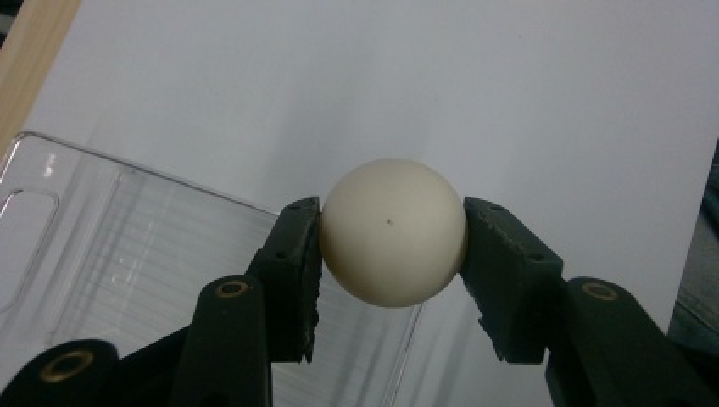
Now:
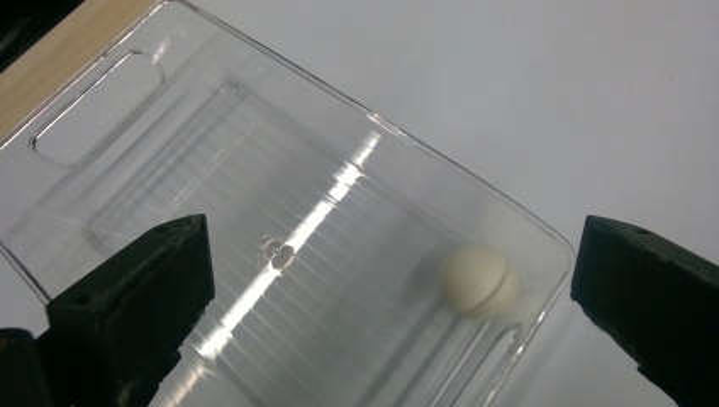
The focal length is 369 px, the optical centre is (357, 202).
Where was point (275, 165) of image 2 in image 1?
[193, 237]
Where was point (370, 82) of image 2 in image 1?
[252, 128]
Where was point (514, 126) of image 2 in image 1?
[393, 129]
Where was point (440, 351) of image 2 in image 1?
[382, 358]
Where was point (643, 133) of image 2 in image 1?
[508, 98]
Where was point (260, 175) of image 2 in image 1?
[183, 251]
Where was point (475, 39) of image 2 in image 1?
[336, 52]
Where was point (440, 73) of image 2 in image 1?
[312, 98]
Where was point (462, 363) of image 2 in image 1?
[403, 363]
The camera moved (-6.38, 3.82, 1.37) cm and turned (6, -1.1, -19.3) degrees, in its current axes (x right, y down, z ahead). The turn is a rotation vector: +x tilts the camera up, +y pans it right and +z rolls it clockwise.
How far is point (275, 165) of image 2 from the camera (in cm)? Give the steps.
Match in image 1: (193, 237)
Lens distortion: small
With the camera's turn undone = (193, 237) rotated by (-6, 1.1, 19.3) degrees = (191, 220)
Parallax in x = 191 - 275 = -84 px
Pixels from centre = 191 - 357 = -166 px
Depth = (focal length * move right - pixels from centre * move ahead) / parallax = (369 * (-6.38) - (-166) * 1.37) / (-84) = (-2354.22 - (-227.42)) / (-84) = -2126.8 / (-84) = 25.3 cm
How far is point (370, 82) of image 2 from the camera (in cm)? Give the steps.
Match in image 1: (252, 128)
Lens distortion: small
With the camera's turn undone = (252, 128) rotated by (-6, 1.1, 19.3) degrees = (285, 139)
Parallax in x = 285 - 370 = -85 px
Pixels from centre = 285 - 357 = -72 px
Depth = (focal length * move right - pixels from centre * move ahead) / parallax = (369 * (-6.38) - (-72) * 1.37) / (-85) = (-2354.22 - (-98.64)) / (-85) = -2255.58 / (-85) = 26.5 cm
